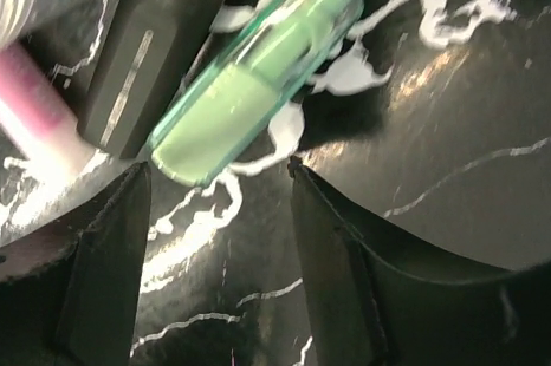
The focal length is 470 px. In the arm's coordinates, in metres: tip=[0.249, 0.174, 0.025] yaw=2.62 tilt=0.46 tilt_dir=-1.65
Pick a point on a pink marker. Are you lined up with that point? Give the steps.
Pink marker: at (7, 80)
Spot straight below the gripper: (221, 167)
Offset right in the picture ~ -0.068 m
Offset up in the picture ~ 0.029 m
Picture right, in the arm's axes = (cos(yaw), sin(yaw)) = (cos(2.62), sin(2.62)) = (-0.867, 0.498)
Picture up, in the arm's axes = (-sin(yaw), cos(yaw)) = (-0.498, -0.867)
Move = offset right * picture right + offset up * picture up = -0.068 * (-0.867, 0.498) + 0.029 * (-0.498, -0.867) = (0.045, -0.059) m
Goal = tip + move = (0.249, 0.174) + (0.045, -0.059) = (0.294, 0.115) m
Length of the move = sqrt(0.045**2 + (-0.059)**2) = 0.074 m
Lined up (within 0.02 m)? 0.074 >= 0.02, so no
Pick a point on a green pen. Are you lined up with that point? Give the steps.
Green pen: at (233, 99)
Spot straight below the gripper: (221, 167)
Offset right in the picture ~ 0.005 m
Offset up in the picture ~ 0.026 m
Picture right, in the arm's axes = (cos(yaw), sin(yaw)) = (cos(2.62), sin(2.62)) = (-0.867, 0.498)
Picture up, in the arm's axes = (-sin(yaw), cos(yaw)) = (-0.498, -0.867)
Move = offset right * picture right + offset up * picture up = 0.005 * (-0.867, 0.498) + 0.026 * (-0.498, -0.867) = (-0.017, -0.020) m
Goal = tip + move = (0.249, 0.174) + (-0.017, -0.020) = (0.232, 0.154) m
Length of the move = sqrt((-0.017)**2 + (-0.020)**2) = 0.026 m
Lined up (within 0.02 m)? 0.026 >= 0.02, so no
